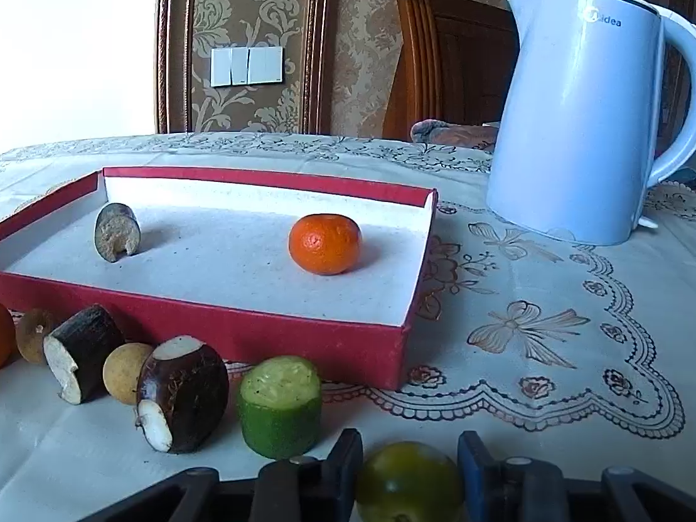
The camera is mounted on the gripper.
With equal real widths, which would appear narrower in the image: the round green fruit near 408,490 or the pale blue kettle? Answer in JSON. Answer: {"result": "the pale blue kettle"}
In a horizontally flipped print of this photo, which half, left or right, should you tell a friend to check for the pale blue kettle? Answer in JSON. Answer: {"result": "left"}
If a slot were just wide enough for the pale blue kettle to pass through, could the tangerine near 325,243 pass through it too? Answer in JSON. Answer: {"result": "yes"}
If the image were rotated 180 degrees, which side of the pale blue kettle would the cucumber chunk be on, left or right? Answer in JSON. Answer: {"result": "right"}
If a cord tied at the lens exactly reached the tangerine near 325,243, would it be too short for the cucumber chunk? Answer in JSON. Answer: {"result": "no"}
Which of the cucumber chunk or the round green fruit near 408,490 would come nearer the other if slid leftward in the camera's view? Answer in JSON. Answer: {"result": "the round green fruit"}
